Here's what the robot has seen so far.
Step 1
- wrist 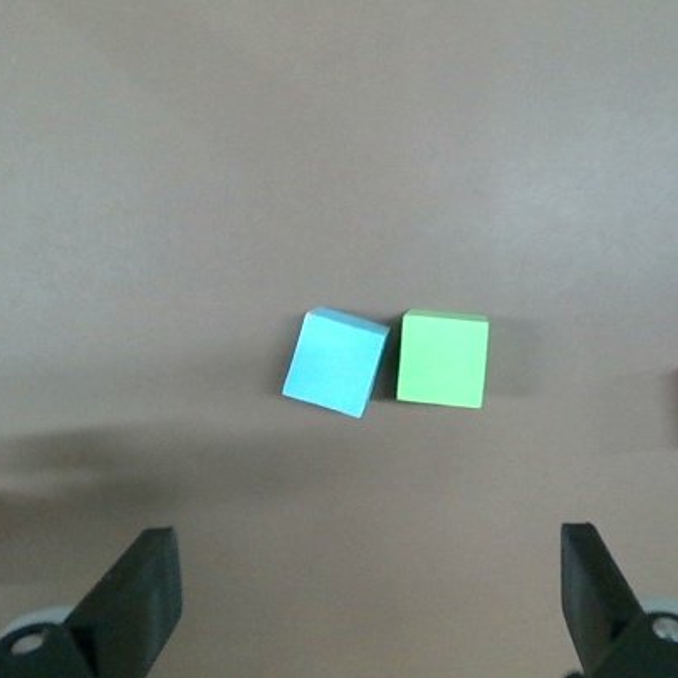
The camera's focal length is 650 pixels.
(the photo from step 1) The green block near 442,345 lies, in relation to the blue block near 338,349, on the right side of it in the image.
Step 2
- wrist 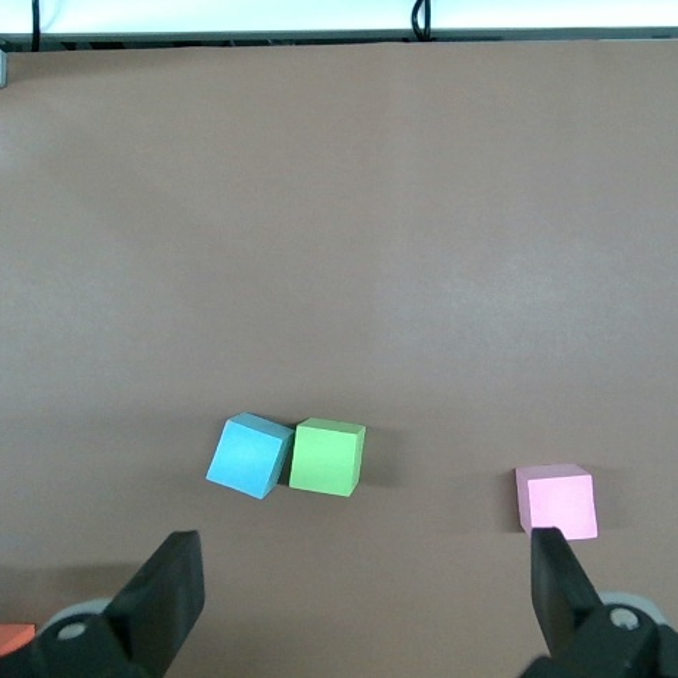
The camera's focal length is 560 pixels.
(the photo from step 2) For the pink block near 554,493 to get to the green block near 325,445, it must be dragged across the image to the left.
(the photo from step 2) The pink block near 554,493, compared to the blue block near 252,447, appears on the right side in the image.
